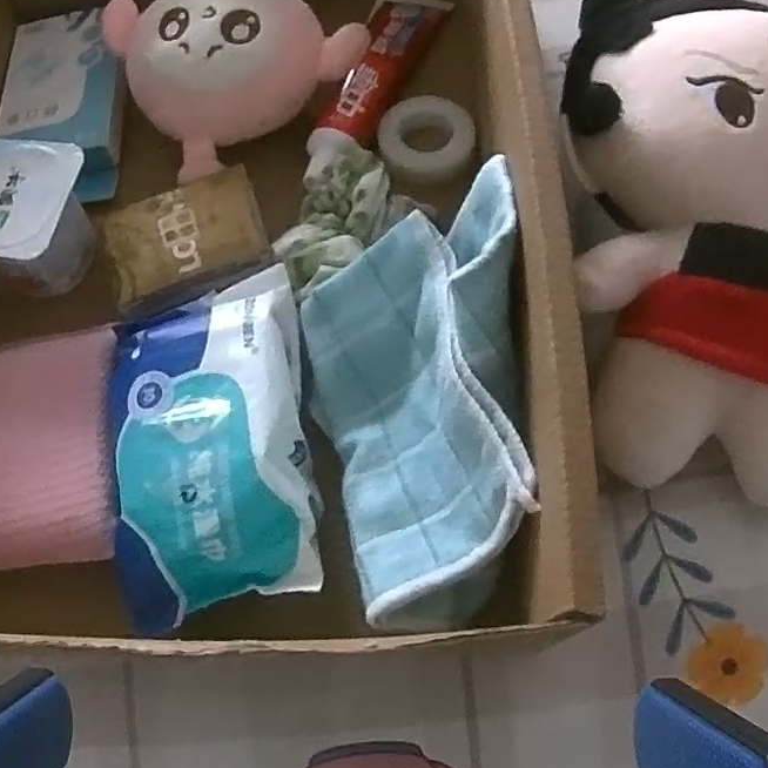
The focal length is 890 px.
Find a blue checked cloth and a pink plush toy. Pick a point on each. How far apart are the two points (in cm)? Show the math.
Blue checked cloth: at (411, 330), depth ≈ 34.5 cm
Pink plush toy: at (222, 60), depth ≈ 35.7 cm
Offset across the image ≈ 15.0 cm
Depth offset = 35.7 - 34.5 = 1.2 cm
Distance = √(offset across the image² + depth offset²) = √(15.0² + 1.2²) = 15.0 cm
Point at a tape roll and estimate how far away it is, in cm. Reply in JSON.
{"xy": [424, 166], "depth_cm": 38.9}
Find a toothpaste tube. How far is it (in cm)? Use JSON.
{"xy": [405, 24], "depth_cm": 41.7}
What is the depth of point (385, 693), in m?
0.348
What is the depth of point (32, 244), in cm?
34.5
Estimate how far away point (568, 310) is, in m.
0.265
